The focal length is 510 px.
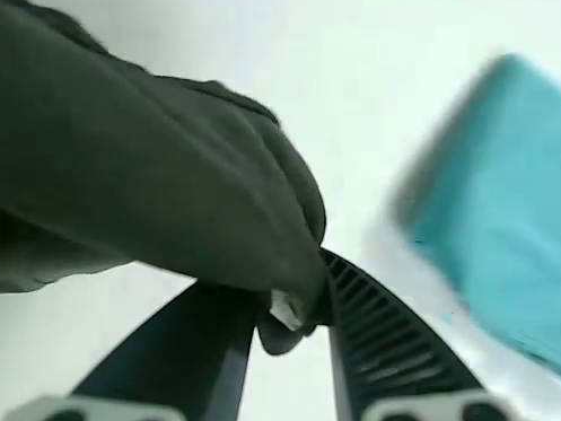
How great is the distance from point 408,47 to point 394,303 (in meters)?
0.21

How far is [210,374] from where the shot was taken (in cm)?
9.0

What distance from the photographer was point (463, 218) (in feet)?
0.79

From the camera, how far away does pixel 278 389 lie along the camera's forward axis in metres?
0.27

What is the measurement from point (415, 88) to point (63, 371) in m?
0.23

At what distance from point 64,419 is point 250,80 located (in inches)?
8.20

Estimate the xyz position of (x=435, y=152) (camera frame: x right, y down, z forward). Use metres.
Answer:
(0.086, -0.032, 0.278)

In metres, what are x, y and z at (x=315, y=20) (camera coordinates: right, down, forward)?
(0.018, -0.101, 0.266)

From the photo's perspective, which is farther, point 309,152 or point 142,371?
point 309,152

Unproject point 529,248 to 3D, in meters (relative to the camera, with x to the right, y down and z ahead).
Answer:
(0.130, 0.020, 0.259)

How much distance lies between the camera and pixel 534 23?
0.936ft

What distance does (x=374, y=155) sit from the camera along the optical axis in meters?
0.27

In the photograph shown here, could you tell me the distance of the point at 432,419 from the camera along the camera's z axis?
7.5 cm

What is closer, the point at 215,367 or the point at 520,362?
the point at 215,367

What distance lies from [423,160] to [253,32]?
11.5cm

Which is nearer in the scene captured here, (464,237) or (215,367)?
(215,367)

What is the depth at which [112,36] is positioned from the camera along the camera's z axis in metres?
0.25

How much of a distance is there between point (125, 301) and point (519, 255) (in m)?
0.20

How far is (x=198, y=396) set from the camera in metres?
0.09

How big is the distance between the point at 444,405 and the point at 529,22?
0.28m

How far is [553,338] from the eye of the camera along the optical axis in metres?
0.26
